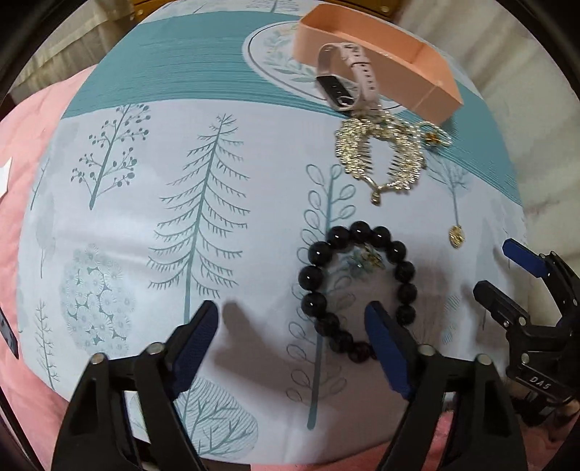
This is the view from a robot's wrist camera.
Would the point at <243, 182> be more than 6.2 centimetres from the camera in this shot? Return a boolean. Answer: True
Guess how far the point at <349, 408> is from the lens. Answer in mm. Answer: 127 millimetres
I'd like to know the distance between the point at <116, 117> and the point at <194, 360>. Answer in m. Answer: 0.215 metres
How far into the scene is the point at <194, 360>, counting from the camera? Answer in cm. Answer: 7.9 centimetres
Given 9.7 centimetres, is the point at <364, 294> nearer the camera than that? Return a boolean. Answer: False
